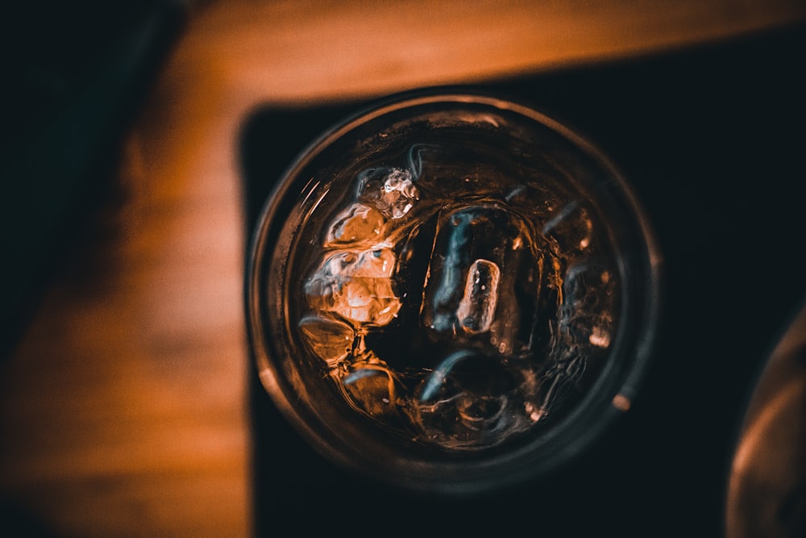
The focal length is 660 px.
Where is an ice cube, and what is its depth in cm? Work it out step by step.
Position in the image: (356, 286)
Opposite edges: (305, 284), (392, 288)
Apparent size = √((392 - 305)² + (288 - 284)²) = 87 px
Physical size ≈ 1.9 cm
Distance from the camera = focal length × physical size / apparent size = 660 × 1.9 / 87 = 14.4 cm
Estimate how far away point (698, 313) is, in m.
0.173
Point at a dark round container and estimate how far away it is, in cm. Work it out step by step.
Position in the image: (453, 292)
Opposite edges: (247, 292), (656, 295)
Apparent size = √((656 - 247)² + (295 - 292)²) = 409 px
Physical size ≈ 8.8 cm
Distance from the camera = focal length × physical size / apparent size = 660 × 8.8 / 409 = 14.2 cm
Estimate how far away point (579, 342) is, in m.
0.138
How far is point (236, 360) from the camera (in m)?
0.193
